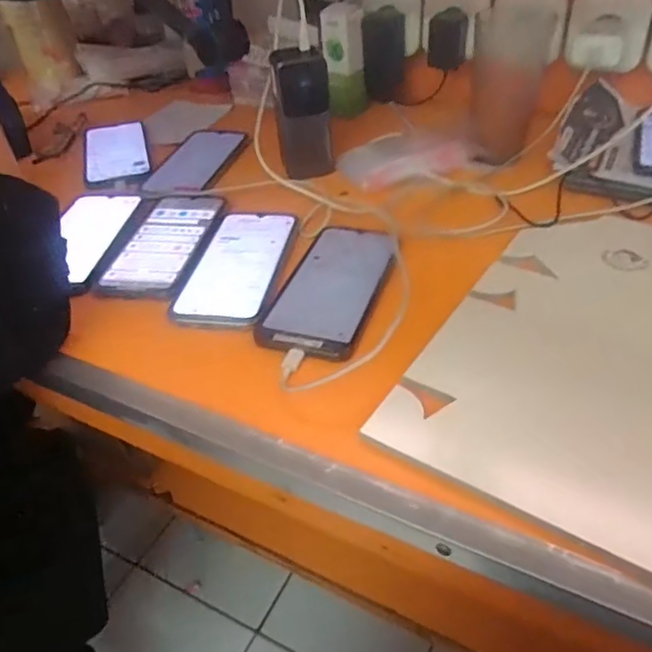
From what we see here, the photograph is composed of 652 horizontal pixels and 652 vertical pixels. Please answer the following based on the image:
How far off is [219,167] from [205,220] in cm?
11.8

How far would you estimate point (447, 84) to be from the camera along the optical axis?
791 mm

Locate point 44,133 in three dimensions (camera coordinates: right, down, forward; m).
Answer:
(-0.400, -0.274, 0.818)

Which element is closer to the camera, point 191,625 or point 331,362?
point 331,362

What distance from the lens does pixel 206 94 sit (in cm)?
93.8

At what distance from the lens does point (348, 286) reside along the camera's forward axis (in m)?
0.49

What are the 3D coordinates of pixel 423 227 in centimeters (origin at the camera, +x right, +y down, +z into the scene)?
(9.6, -9.7, 56.9)

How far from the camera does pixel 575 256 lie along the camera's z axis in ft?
1.70

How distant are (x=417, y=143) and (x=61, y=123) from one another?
52.2 centimetres

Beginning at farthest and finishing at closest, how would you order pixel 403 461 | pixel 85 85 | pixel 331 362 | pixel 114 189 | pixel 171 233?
pixel 85 85 > pixel 114 189 > pixel 171 233 > pixel 331 362 > pixel 403 461

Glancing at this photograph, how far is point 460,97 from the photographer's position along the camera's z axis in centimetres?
79.1

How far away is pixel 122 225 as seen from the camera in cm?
59.7

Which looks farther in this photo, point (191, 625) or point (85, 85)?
point (191, 625)

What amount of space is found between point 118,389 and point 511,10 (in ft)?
2.09

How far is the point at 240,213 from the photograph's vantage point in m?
0.61

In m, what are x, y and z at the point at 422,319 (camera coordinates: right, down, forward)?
(0.088, -0.006, 0.523)

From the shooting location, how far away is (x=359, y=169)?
2.150 ft

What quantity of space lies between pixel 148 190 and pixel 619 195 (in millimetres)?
505

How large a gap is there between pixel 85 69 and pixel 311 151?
0.51 meters

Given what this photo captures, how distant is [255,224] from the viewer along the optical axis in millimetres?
580

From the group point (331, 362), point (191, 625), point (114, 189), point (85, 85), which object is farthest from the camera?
point (191, 625)

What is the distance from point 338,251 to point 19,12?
0.74m
